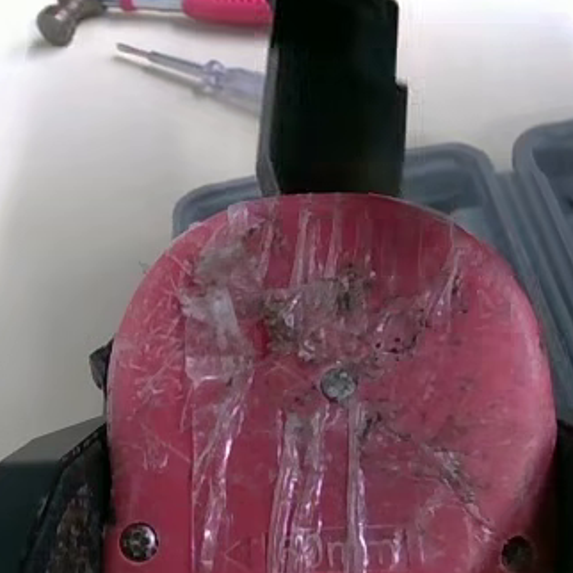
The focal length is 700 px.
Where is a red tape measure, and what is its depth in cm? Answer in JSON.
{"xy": [331, 417], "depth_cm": 8.8}
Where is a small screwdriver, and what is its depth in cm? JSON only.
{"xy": [191, 72], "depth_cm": 33.8}
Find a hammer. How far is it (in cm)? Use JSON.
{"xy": [130, 4], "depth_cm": 37.4}
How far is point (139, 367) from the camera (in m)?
0.093
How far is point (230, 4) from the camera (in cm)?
35.2
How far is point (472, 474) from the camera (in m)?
0.084
